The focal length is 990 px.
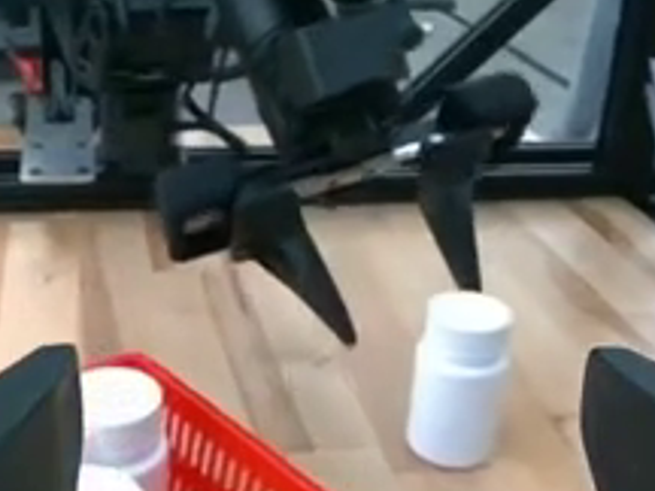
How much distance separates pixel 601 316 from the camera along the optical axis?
0.58m

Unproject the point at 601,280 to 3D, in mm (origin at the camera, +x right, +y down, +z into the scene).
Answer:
(169, 21, 626)

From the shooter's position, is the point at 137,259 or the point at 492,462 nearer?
the point at 492,462

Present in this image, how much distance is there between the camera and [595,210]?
73.5cm

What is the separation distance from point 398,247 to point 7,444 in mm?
570

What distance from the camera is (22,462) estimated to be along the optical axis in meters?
0.08

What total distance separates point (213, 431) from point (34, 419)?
277mm

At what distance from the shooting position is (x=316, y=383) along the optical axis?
19.38 inches

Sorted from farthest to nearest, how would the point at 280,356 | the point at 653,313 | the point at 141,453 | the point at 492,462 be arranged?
the point at 653,313 > the point at 280,356 > the point at 492,462 > the point at 141,453

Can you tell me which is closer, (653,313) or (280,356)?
(280,356)

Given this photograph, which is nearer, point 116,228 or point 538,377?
point 538,377

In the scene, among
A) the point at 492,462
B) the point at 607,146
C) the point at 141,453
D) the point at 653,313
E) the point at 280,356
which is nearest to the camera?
the point at 141,453

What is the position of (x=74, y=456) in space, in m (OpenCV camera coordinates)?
(-0.026, 0.021, 0.099)

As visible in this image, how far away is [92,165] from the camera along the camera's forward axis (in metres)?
0.68

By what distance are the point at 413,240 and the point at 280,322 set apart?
0.482 ft

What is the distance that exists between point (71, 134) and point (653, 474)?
0.67m

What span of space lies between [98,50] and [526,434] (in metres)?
0.35

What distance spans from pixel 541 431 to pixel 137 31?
1.106 ft

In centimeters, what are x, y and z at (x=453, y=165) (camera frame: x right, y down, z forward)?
(5.8, -3.8, 46.8)

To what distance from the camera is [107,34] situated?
606mm

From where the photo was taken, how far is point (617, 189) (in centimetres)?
76.0

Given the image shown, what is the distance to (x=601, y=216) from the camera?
72.3cm

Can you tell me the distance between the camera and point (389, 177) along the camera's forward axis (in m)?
0.71
